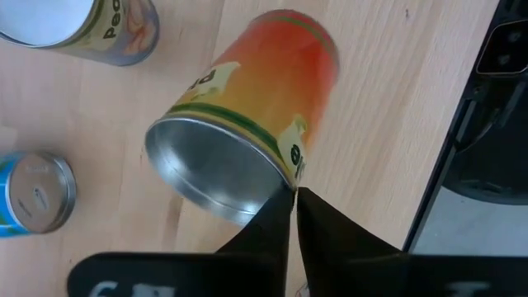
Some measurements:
Prompt: Reading across the image the way English is read, which one comes earlier, the orange pineapple can seen at <241, 118> or the blue-labelled can seen at <37, 181>?
Response: the blue-labelled can

Prompt: To get the blue-labelled can seen at <37, 181> sliding away from the orange pineapple can seen at <241, 118>, which side of it do I hit, left or right, camera view?
Response: right

Prompt: For a loop over y counting down from height-1 in top-left-origin pixel coordinates, which is reached first, the orange pineapple can seen at <241, 118> or the blue-labelled can seen at <37, 181>?
Response: the blue-labelled can

Prompt: Pulled directly away from the camera, would the blue-labelled can seen at <37, 181> lead the way ahead of the orange pineapple can seen at <241, 118>?
Response: yes

